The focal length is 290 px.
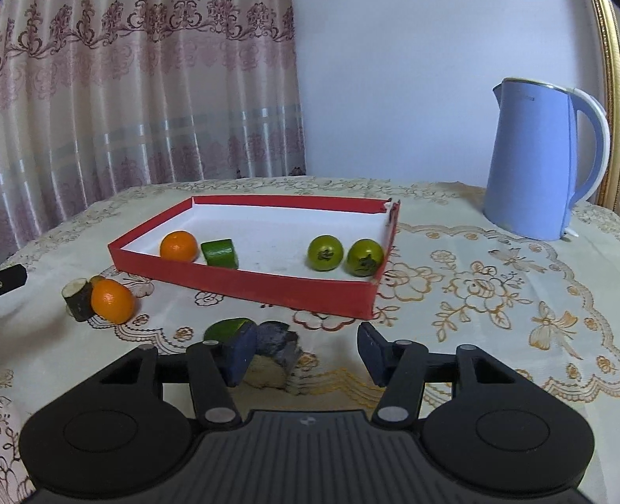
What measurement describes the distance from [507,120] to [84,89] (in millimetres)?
1074

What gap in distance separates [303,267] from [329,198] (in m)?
0.133

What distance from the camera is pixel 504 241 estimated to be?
322 millimetres

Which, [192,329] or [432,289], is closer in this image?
[192,329]

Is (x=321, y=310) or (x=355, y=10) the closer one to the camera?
(x=321, y=310)

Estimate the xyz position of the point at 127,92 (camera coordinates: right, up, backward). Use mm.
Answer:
(-587, 518, -707)

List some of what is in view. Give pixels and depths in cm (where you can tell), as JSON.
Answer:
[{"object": "counter", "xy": [487, 311], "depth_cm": 21.4}, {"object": "green cut chunk", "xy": [220, 252], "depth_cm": 27.5}, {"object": "white floor", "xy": [274, 241], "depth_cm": 34.8}, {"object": "green lime-like fruit", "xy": [227, 328]}]

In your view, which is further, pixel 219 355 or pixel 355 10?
pixel 355 10

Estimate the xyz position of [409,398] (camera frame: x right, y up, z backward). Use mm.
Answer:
(24, -35, -61)

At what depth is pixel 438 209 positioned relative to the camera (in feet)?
1.397

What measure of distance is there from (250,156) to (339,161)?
386mm

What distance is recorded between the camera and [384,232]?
349 millimetres

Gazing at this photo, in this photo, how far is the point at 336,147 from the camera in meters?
1.208

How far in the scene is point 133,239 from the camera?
13.07 inches

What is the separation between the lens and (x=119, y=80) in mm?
676

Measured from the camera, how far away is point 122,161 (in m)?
0.807

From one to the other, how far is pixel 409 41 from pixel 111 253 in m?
1.095

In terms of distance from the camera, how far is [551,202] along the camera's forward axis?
0.306m
